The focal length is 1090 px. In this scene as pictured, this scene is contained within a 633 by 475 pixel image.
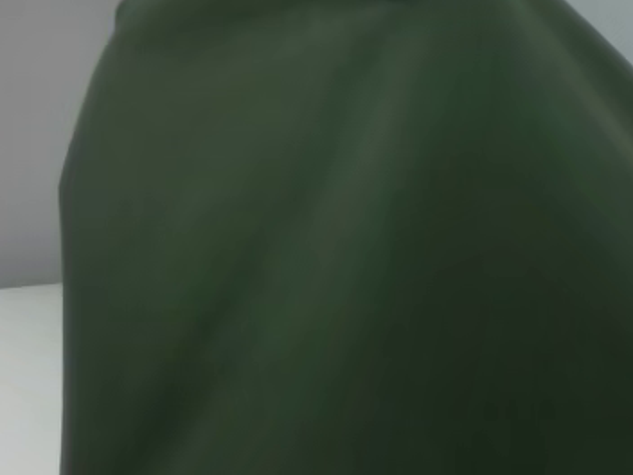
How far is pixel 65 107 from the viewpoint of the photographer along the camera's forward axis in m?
0.640

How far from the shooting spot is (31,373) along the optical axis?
0.525m

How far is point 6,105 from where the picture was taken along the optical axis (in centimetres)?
63.1

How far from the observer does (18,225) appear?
653 millimetres

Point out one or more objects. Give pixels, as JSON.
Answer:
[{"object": "shirt", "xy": [414, 385]}]

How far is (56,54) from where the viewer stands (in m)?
0.628

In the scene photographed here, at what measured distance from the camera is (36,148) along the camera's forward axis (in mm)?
642
